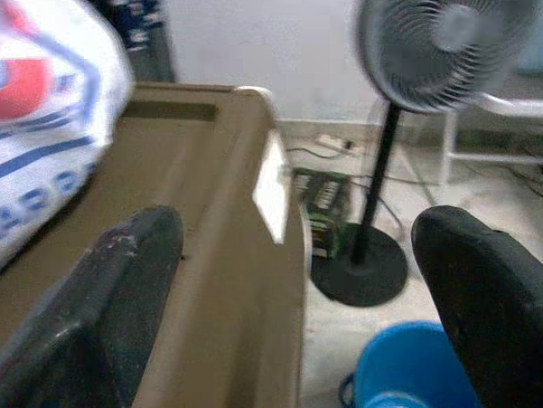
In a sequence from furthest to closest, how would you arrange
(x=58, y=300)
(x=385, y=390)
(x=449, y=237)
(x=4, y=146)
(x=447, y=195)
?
1. (x=447, y=195)
2. (x=385, y=390)
3. (x=4, y=146)
4. (x=449, y=237)
5. (x=58, y=300)

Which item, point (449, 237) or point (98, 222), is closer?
point (449, 237)

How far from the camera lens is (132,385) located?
0.235 feet

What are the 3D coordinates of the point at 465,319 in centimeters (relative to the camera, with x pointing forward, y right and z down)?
(7.8, 4.1, 2.5)

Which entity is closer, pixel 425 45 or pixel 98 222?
pixel 98 222

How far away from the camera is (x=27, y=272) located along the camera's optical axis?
202mm

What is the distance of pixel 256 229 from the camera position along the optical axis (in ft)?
0.833

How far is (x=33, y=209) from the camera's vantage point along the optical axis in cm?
20.4

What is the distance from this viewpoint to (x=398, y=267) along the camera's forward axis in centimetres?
100.8

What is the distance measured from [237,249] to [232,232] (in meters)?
0.010

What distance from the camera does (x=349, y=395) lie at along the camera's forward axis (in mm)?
748

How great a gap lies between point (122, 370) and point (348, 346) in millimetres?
887

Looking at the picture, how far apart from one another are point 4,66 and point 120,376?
0.597ft

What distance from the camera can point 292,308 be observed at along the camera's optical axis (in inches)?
12.20

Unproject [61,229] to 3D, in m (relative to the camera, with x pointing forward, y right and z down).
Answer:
(0.224, -0.128, 0.016)

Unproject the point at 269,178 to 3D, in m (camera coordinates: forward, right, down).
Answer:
(0.298, -0.002, -0.020)

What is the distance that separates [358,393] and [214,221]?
0.492 metres

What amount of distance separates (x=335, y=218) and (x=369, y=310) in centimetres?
24.9

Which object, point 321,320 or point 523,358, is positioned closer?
point 523,358

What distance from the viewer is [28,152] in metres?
0.193

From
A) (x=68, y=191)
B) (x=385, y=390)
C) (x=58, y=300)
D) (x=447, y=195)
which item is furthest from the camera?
(x=447, y=195)

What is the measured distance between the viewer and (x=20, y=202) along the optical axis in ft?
0.643
